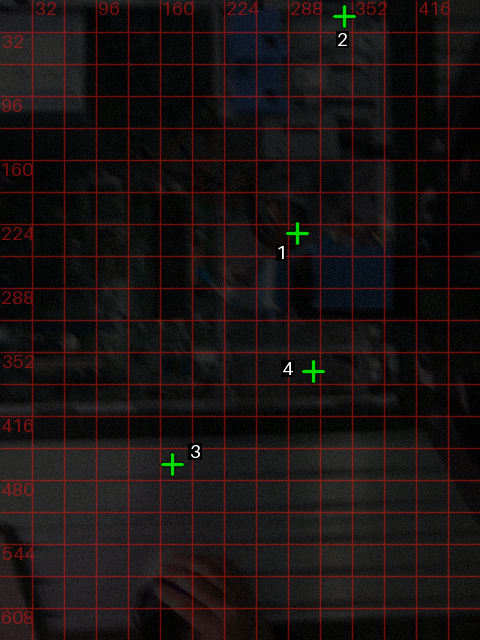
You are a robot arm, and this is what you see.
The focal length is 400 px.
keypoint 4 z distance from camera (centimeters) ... 47.0
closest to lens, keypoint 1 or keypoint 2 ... keypoint 2
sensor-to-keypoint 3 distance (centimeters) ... 46.7
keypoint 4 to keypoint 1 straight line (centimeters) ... 16.6
